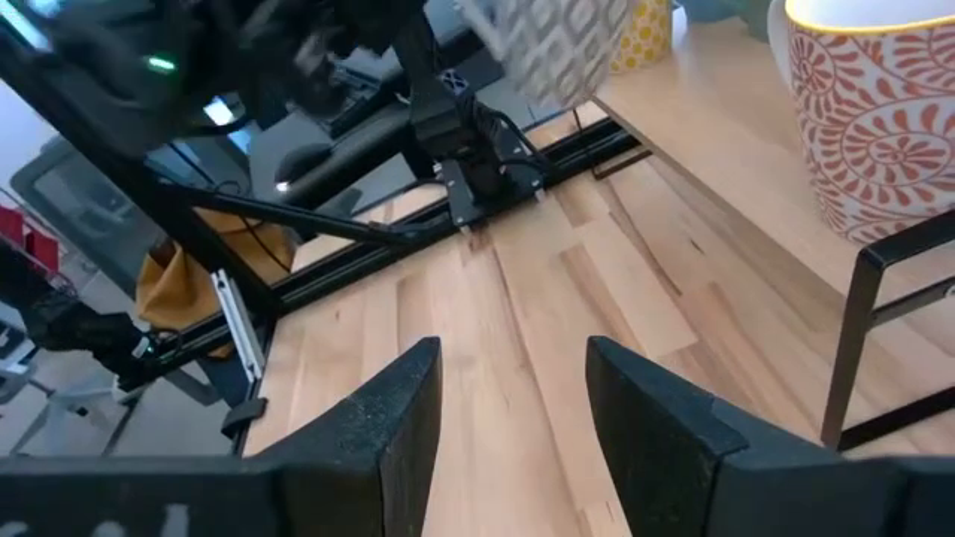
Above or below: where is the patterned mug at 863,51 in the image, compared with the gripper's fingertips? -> In the image, the patterned mug at 863,51 is above the gripper's fingertips.
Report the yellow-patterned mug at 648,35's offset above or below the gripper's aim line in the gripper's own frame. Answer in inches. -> It's 4.0 in up.
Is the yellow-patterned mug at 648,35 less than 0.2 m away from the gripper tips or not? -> Nope
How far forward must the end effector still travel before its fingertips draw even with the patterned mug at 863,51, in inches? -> 3.0 in forward.
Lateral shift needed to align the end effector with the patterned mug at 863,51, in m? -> About 0.117 m right.
